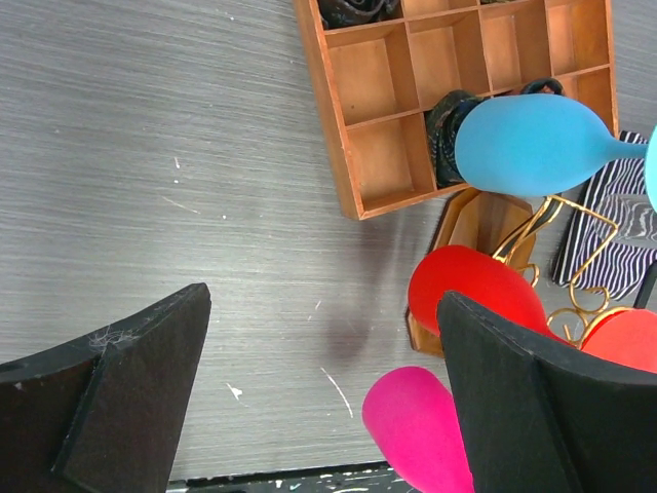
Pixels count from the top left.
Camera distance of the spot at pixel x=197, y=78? 37.4 centimetres
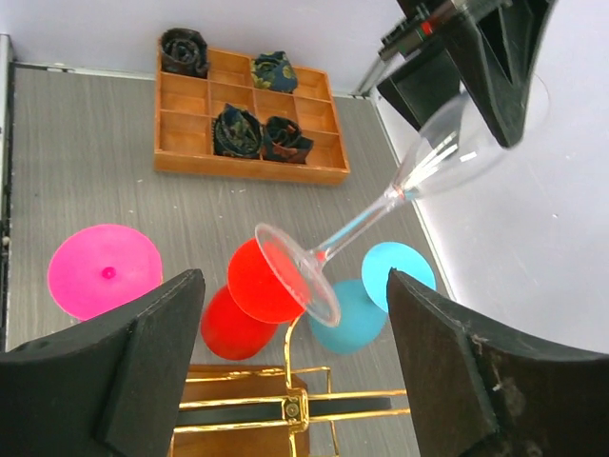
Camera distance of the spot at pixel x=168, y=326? 10.9 centimetres
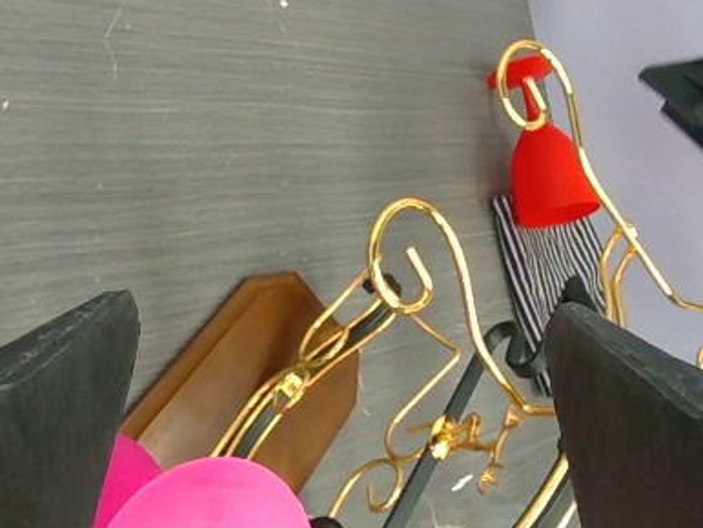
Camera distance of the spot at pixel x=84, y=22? 48.6 centimetres
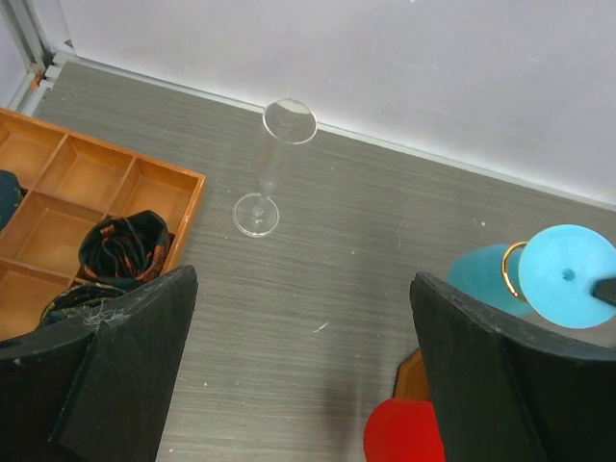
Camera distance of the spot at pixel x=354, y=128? 65.8 centimetres
